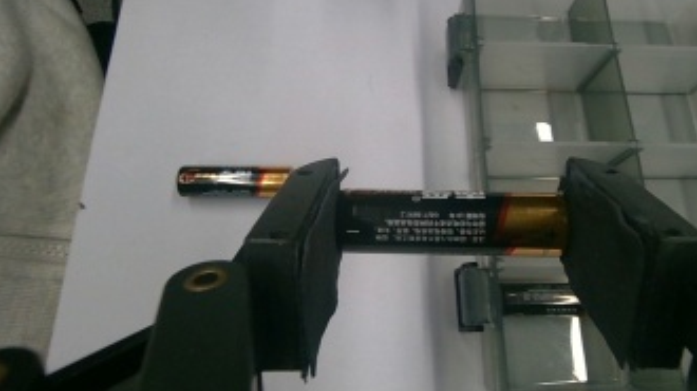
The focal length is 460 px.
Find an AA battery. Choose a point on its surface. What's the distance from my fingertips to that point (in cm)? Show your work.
Where the fingertips would meet: pixel (447, 189), depth ≈ 11.2 cm
AA battery: pixel (391, 220), depth ≈ 8.3 cm
Forward = object depth − fingertip depth = 8.3 − 11.2 = -2.9 cm
Right of the fingertips ≈ -1.2 cm
Down from the fingertips ≈ 0.4 cm
Straight-line distance = √(forward² + right² + down²) = √((-2.9)² + (-1.2)² + 0.4²) = 3.2 cm
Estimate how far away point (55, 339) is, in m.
0.188
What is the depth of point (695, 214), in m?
0.225
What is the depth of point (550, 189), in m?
0.225
